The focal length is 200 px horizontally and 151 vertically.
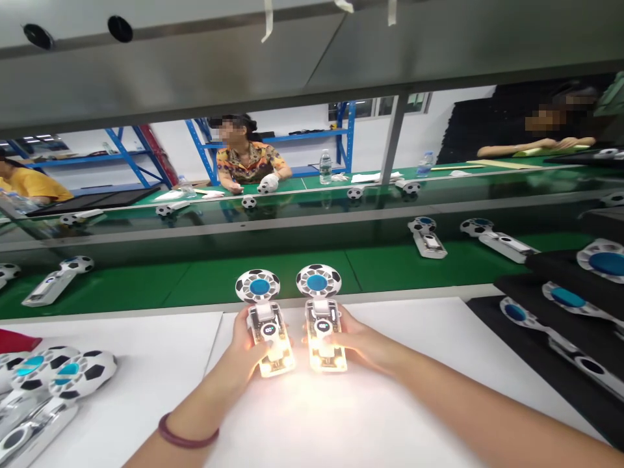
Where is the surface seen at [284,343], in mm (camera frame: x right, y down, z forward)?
(-38, 196, 272)

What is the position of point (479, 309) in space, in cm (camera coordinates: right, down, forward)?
(26.7, 16.2, 36.4)

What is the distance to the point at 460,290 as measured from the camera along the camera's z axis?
42.0 centimetres

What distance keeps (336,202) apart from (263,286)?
1.17m

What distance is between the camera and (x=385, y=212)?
29.96 inches

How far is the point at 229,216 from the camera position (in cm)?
371.1

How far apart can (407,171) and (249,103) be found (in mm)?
974

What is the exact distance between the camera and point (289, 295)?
16.31 inches

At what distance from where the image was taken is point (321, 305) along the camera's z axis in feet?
0.95

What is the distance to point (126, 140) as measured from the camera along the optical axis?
2.61 meters

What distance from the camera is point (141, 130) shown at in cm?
269.4

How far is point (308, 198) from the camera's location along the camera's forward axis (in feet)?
4.15

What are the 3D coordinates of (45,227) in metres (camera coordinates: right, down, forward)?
(-1.672, -0.051, 1.087)

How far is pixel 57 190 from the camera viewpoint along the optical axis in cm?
130.3
